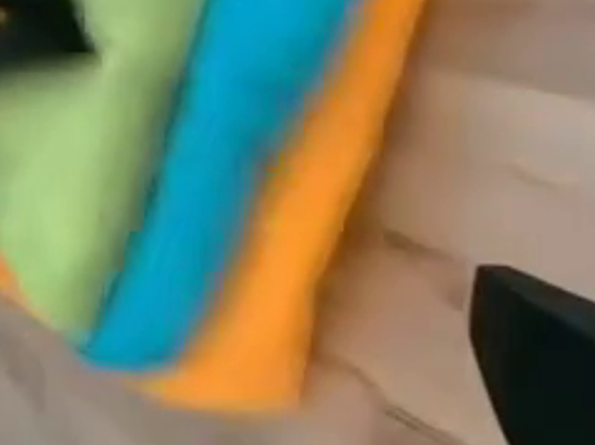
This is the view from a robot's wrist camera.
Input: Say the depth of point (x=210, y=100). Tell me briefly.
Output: From where the picture was taken, point (x=210, y=100) is about 20 centimeters away.
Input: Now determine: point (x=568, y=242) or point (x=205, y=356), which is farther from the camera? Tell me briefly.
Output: Depth comparison of point (x=568, y=242) and point (x=205, y=356): the farther is point (x=205, y=356).
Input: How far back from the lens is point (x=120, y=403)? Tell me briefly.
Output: The distance from the camera to point (x=120, y=403) is 34 centimeters.
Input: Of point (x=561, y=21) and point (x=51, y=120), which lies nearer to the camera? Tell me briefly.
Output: Between point (x=561, y=21) and point (x=51, y=120), the one more in the foreground is point (x=561, y=21).
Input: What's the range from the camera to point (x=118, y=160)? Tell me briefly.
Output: The z-distance from the camera to point (x=118, y=160) is 20 centimeters.
